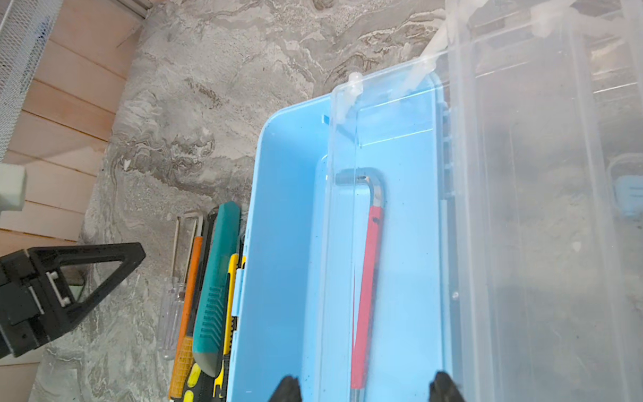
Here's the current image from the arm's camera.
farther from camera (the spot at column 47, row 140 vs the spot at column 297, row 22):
The spot at column 47, row 140.
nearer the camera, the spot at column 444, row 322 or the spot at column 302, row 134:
The spot at column 444, row 322.
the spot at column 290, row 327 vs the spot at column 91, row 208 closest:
The spot at column 290, row 327.
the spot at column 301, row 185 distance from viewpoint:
32.0 cm.
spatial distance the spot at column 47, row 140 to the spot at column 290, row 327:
62.7 cm.
